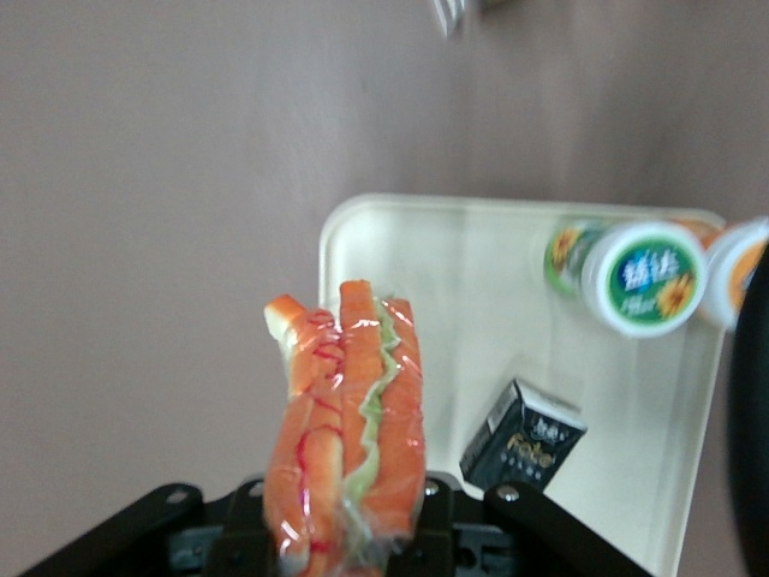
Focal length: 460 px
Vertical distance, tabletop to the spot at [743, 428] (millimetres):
178
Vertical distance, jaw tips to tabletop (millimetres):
159
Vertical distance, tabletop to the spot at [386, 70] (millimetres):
0
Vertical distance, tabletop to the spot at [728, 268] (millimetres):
86
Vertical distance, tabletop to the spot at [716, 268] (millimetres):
83
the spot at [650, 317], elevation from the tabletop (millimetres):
86
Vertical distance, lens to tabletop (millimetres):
299
